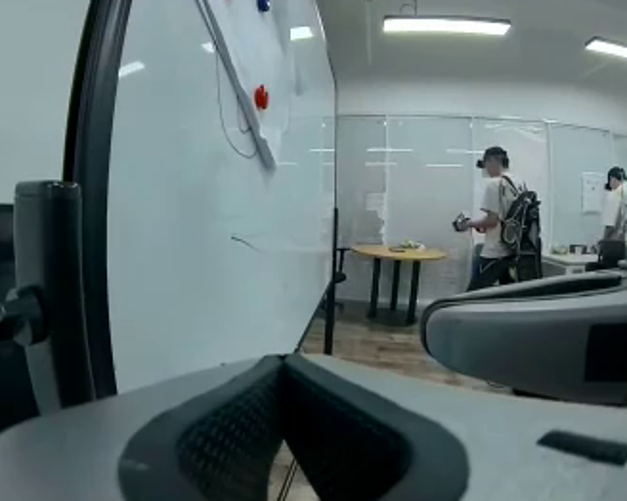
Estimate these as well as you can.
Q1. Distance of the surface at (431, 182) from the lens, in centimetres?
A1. The camera is 335.1 cm from the surface at (431, 182).

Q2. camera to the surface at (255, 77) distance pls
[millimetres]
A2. Maybe 290 mm.

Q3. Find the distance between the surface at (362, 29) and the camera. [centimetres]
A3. Roughly 299.4 cm from the viewpoint.

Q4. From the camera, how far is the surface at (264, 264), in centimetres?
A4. 38.7 cm from the camera.

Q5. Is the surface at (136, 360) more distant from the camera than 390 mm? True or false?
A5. False.

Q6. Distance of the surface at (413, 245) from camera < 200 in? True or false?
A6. True.

